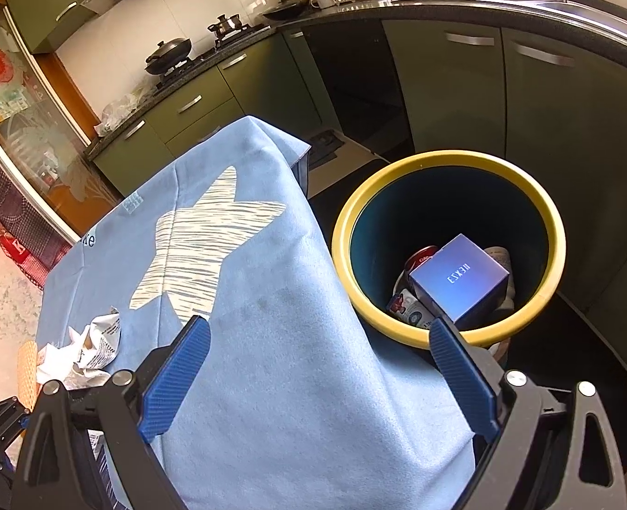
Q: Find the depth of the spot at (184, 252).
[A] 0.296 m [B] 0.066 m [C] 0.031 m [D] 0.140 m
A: [A] 0.296 m
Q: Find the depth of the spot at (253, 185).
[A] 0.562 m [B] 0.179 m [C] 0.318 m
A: [C] 0.318 m
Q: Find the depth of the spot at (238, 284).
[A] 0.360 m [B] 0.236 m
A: [B] 0.236 m
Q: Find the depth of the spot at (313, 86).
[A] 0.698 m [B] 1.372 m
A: [B] 1.372 m
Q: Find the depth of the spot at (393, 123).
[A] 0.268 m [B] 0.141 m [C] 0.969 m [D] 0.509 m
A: [C] 0.969 m
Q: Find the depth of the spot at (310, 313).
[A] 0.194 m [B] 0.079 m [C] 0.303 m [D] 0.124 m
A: [A] 0.194 m
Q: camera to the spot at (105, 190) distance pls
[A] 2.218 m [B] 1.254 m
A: [B] 1.254 m
